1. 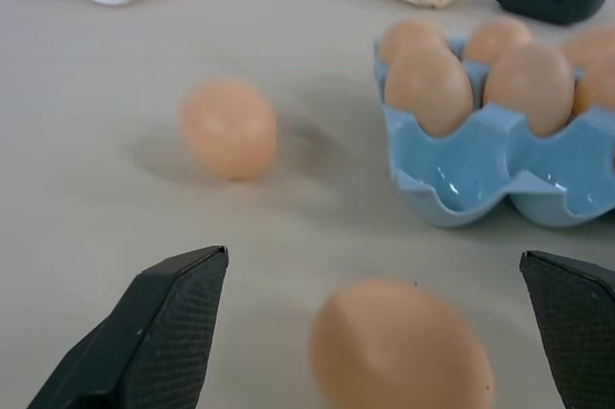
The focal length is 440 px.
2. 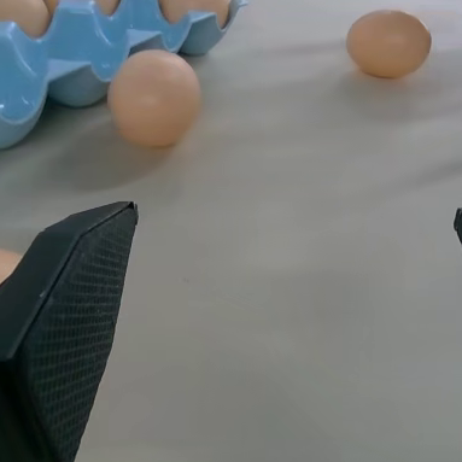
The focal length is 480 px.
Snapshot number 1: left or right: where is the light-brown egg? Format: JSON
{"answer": "right"}
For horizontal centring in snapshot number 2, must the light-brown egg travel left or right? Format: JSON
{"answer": "right"}
